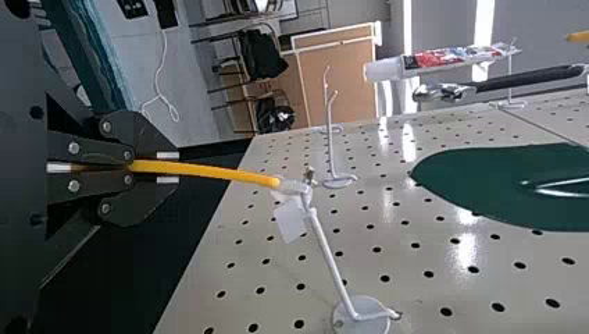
camera depth of the spot at pixel (x=318, y=273): 0.225 m
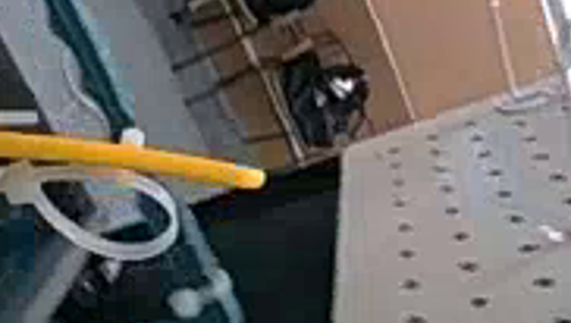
camera depth of the spot at pixel (x=497, y=155): 0.424 m
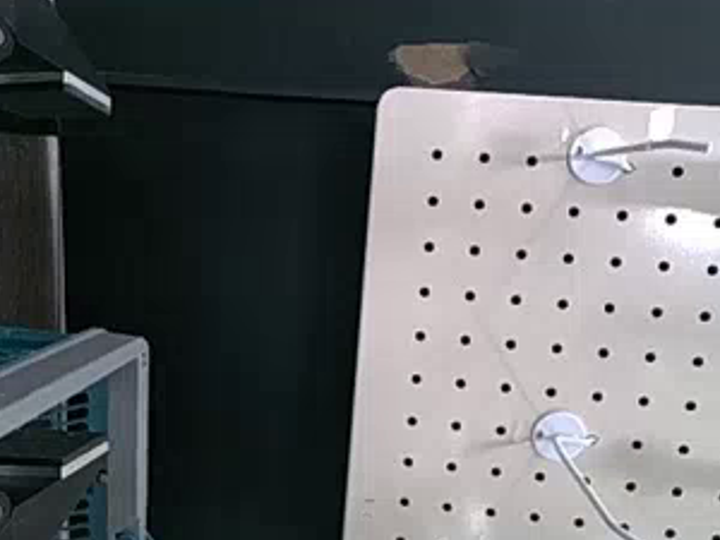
camera depth of the spot at pixel (x=498, y=99): 0.323 m
